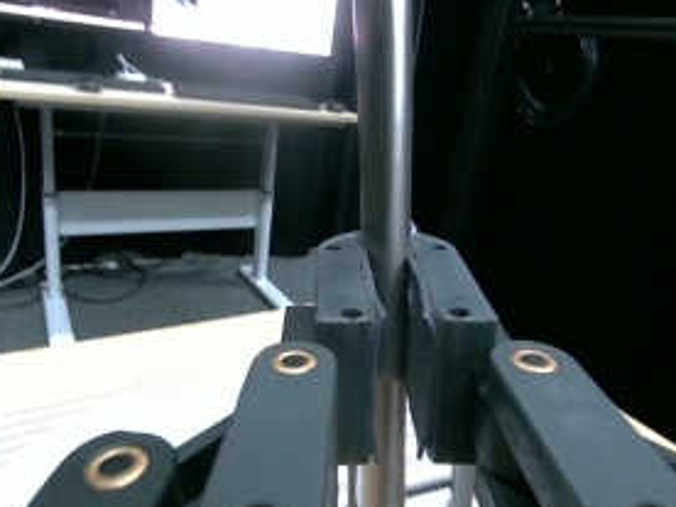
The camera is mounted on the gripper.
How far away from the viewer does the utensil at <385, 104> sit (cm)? It's about 8.9 centimeters away.
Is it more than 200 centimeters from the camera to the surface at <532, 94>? No.
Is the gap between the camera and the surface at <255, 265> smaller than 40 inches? No.
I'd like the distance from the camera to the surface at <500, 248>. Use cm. Looks like 154.1 centimeters.
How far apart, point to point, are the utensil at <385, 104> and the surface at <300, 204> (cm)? Somewhere around 232.2 centimeters.
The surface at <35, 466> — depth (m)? Estimated at 0.325 meters.
